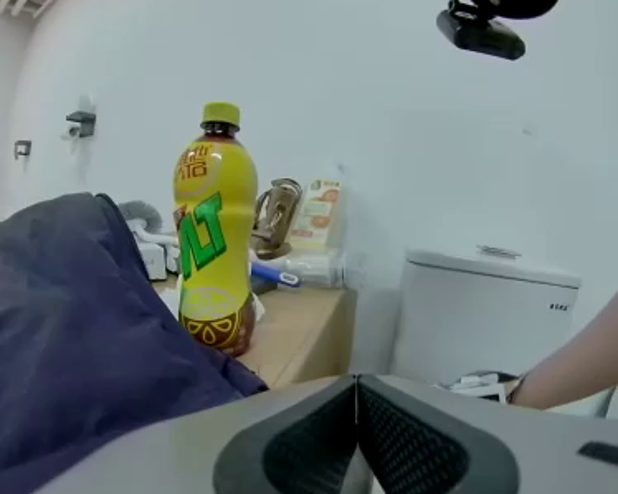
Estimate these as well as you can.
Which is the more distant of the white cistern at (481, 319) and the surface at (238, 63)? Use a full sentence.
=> Checking the white cistern at (481, 319) against the surface at (238, 63), the farther from the camera turns out to be the surface at (238, 63).
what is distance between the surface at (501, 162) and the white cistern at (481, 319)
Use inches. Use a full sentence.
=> Between the surface at (501, 162) and the white cistern at (481, 319), the distance is 16.1 inches.
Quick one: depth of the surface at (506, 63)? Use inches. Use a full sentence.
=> By my estimate, the surface at (506, 63) is 17.9 inches from the camera.
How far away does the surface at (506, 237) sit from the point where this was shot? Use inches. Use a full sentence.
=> The z-distance from the camera to the surface at (506, 237) is 19.9 inches.
